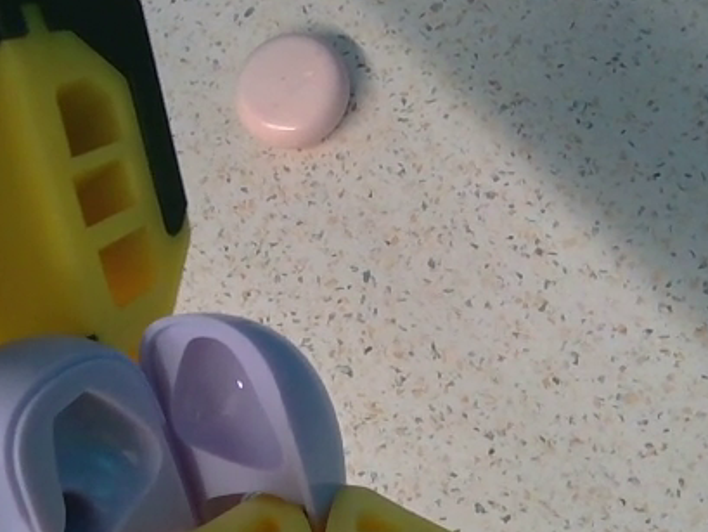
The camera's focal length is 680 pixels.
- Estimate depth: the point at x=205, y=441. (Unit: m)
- 0.084 metres
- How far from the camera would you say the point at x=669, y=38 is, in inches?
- 10.5 inches
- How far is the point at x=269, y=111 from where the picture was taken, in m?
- 0.277 metres
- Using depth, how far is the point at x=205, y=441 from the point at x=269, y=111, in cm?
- 21.2 centimetres
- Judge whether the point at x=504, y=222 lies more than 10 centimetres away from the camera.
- Yes
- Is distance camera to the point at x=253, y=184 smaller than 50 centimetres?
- Yes
